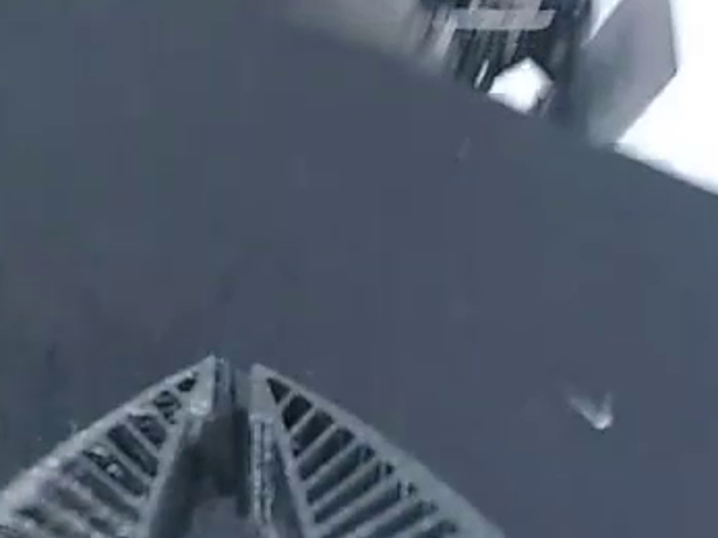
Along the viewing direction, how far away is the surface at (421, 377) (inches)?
About 15.9 in
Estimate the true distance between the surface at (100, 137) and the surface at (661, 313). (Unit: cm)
About 27.8 cm
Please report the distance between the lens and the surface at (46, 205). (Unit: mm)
About 388 mm
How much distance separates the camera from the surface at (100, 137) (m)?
About 0.414 m
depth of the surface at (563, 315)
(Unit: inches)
About 17.5 in
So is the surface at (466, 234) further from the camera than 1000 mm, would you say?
No
